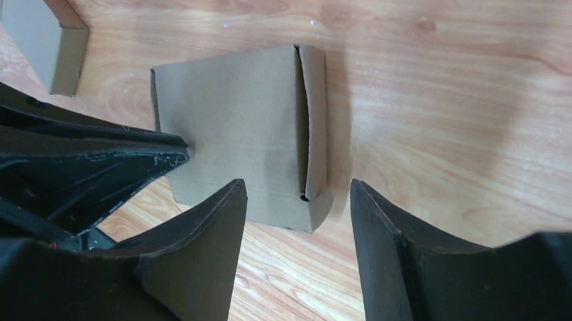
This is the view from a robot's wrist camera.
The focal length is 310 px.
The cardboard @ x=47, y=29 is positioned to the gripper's left.
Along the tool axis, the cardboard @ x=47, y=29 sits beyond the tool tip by 20 cm.
